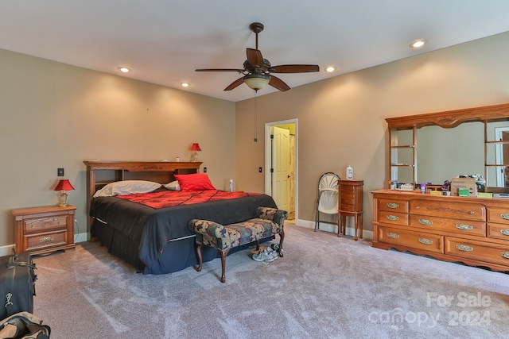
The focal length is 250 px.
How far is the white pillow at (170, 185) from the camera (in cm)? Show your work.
Endpoints: (163, 185), (179, 185)
Physical size: about 28.8 cm
Size in pixels = 179 - 163 = 16 px
Distance = focal length * physical size / size in pixels = 250 * 28.8 / 16 = 450.0 cm
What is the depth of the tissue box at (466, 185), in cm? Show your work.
Endpoints: (450, 187), (477, 187)
Physical size: about 31.8 cm
Size in pixels = 477 - 450 = 27 px
Distance = focal length * physical size / size in pixels = 250 * 31.8 / 27 = 294.4 cm
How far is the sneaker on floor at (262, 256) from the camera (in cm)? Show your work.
Endpoints: (251, 256), (273, 255)
Physical size: about 26.1 cm
Size in pixels = sqrt((273 - 251)^2 + (256 - 255)^2) = 22 px
Distance = focal length * physical size / size in pixels = 250 * 26.1 / 22 = 296.6 cm
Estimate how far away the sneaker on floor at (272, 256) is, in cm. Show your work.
Endpoints: (269, 247), (269, 262)
Physical size: about 18.6 cm
Size in pixels = 262 - 247 = 15 px
Distance = focal length * physical size / size in pixels = 250 * 18.6 / 15 = 310.0 cm
